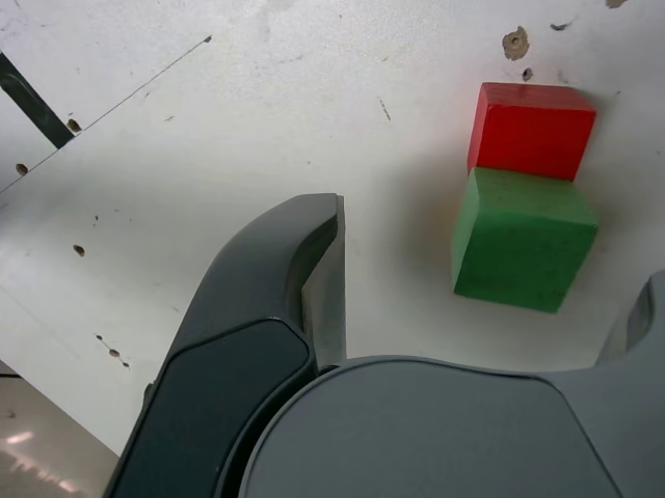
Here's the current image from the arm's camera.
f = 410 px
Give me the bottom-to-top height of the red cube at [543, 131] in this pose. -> 4.4 centimetres
